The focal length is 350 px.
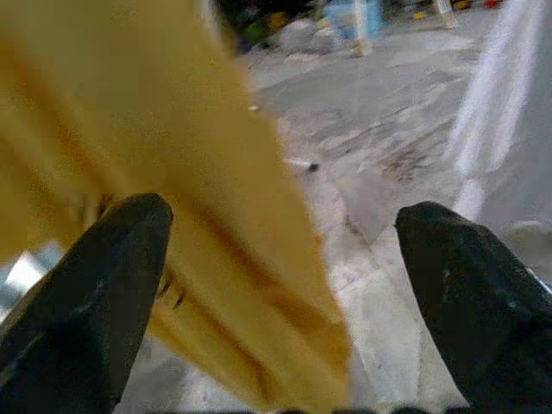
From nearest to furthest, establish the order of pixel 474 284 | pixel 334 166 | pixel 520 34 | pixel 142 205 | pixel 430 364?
1. pixel 474 284
2. pixel 142 205
3. pixel 520 34
4. pixel 430 364
5. pixel 334 166

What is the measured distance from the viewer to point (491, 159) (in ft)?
1.917

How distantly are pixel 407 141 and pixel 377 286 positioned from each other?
606mm

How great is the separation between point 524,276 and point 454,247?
0.013 m

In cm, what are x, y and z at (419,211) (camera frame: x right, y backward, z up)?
(3.8, -9.2, -0.2)

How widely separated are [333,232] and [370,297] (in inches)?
9.02

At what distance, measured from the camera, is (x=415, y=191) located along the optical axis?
3.497ft

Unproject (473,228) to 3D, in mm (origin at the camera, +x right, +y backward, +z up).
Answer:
(42, -74, -5)

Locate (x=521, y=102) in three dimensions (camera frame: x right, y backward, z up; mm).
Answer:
(368, -518, 153)

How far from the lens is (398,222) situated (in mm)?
102

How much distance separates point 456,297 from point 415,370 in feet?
2.564

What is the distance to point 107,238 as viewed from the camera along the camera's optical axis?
7.1 cm

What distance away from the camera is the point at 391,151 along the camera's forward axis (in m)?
1.220

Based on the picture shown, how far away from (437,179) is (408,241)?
1095mm

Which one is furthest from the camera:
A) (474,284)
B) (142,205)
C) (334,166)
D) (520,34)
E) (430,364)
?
(334,166)

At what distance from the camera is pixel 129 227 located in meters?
0.075

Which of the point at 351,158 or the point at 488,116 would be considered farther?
the point at 351,158

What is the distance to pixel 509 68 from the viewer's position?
49.2 cm

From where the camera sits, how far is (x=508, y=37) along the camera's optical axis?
1.533ft

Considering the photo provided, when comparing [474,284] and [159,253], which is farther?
[159,253]

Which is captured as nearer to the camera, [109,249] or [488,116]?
[109,249]

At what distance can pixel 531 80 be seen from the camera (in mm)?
498

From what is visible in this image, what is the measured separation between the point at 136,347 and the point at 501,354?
0.074 meters
